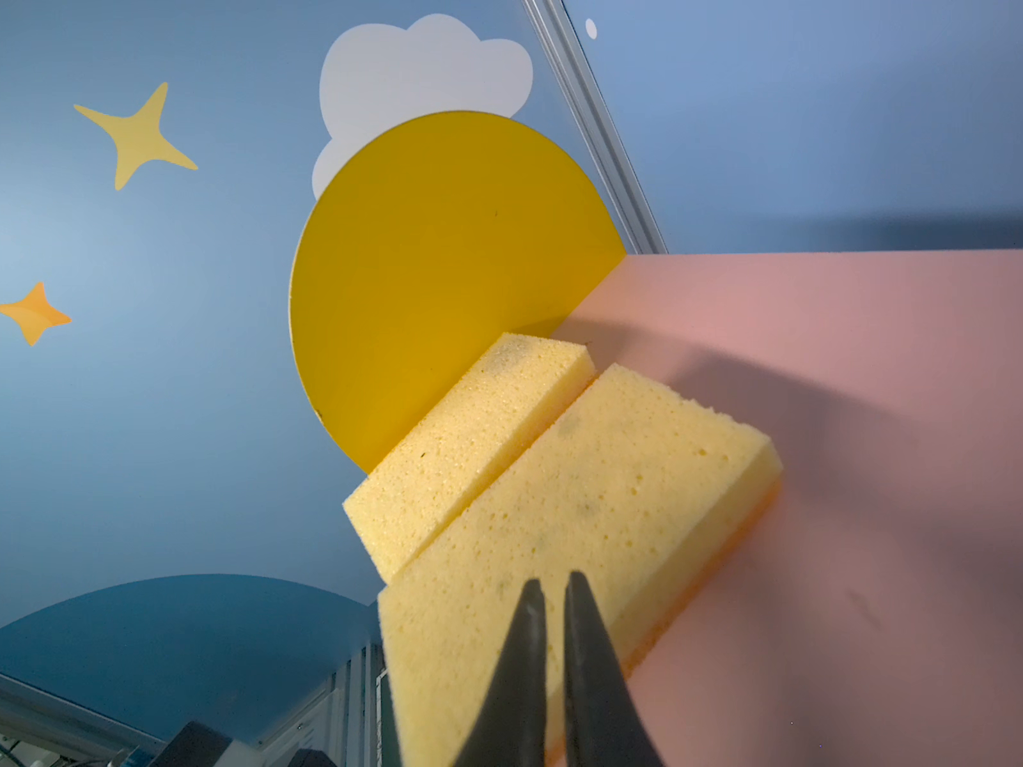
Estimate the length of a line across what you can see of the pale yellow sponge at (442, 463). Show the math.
True size ≈ 11.8 cm
Edge pixels: (363, 542), (564, 342)
Size in the image = √((564 - 363)² + (542 - 342)²) = 284 px
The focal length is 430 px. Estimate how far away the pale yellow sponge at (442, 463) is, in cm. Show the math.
Distance = focal length × true size / size in the image = 430 × 11.8 / 284 = 17.9 cm
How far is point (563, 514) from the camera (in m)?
0.13
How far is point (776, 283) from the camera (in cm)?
19.0
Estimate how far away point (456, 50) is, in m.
0.52
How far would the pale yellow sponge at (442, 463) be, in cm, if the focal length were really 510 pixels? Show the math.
Distance = focal length × true size / size in the image = 510 × 11.8 / 284 = 21.2 cm
